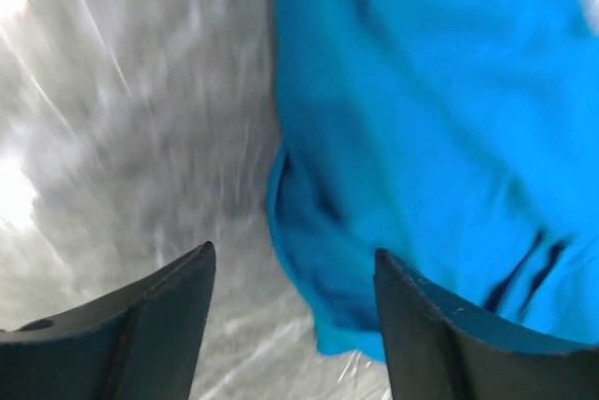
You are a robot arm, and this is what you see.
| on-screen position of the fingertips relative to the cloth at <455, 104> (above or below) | below |
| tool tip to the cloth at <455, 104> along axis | 3.4 inches |
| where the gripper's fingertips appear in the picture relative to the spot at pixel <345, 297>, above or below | above |
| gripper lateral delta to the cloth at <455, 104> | right: 3.1 inches |
